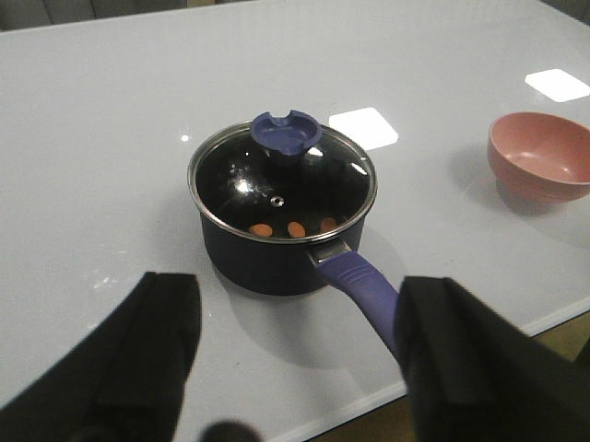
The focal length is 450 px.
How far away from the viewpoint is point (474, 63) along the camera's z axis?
0.764 meters

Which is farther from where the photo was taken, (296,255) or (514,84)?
(514,84)

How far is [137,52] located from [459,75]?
524mm

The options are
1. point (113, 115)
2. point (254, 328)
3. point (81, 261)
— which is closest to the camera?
point (254, 328)

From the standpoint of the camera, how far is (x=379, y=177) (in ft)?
1.806

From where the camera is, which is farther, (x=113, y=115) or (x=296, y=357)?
(x=113, y=115)

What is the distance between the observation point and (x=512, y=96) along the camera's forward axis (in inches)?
27.35

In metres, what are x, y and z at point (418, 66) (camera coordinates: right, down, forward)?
(0.201, -0.221, 0.749)

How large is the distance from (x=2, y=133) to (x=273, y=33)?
46.1 cm

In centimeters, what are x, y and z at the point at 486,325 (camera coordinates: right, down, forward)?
(3.6, 2.4, 8.7)

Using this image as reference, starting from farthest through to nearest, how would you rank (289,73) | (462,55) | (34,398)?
(462,55)
(289,73)
(34,398)

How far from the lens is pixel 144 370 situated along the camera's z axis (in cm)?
7.9

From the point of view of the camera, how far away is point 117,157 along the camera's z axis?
1.829ft

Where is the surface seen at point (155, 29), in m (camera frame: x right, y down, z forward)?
(-0.250, -0.305, 0.809)

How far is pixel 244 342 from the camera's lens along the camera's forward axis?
0.394m

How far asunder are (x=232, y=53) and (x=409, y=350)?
724 mm

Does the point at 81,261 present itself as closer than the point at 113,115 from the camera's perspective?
Yes

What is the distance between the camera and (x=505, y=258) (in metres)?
0.468

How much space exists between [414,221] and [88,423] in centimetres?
45.9

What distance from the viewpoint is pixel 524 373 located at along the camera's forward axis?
0.074 metres

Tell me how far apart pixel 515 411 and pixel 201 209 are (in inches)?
12.91

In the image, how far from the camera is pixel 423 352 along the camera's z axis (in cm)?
9.2

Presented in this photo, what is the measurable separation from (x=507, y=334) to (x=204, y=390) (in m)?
0.325
